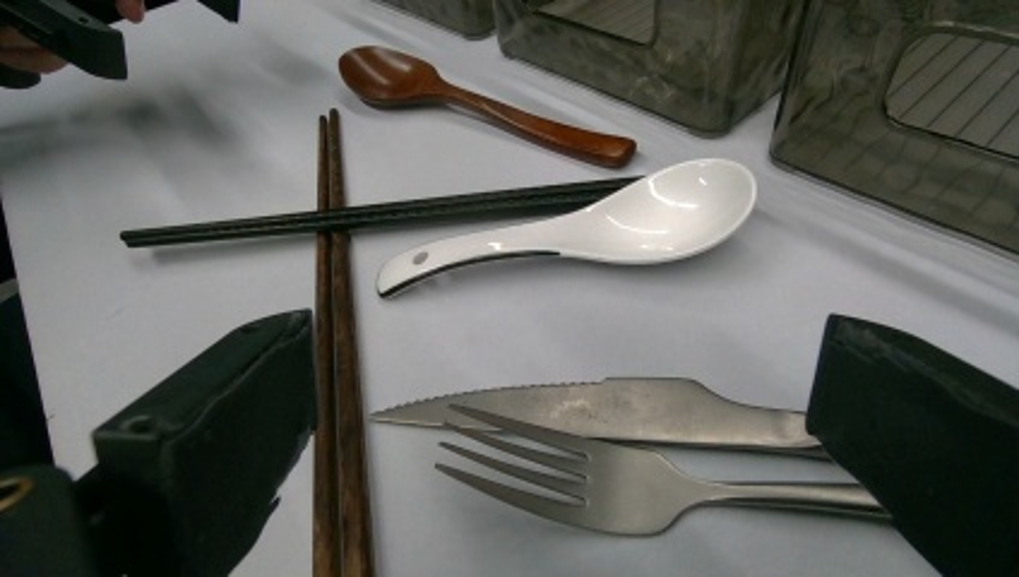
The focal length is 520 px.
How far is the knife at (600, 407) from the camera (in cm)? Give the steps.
True size ≈ 1.6 cm
Edge pixels: (598, 435), (602, 382)
Size in the image = √((602 - 598)² + (435 - 382)²) = 53 px
Depth = focal length × true size / size in the image = 520 × 1.6 / 53 = 15.7 cm
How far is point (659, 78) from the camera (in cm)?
22.3
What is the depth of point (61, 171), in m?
0.296
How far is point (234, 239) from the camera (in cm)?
22.2
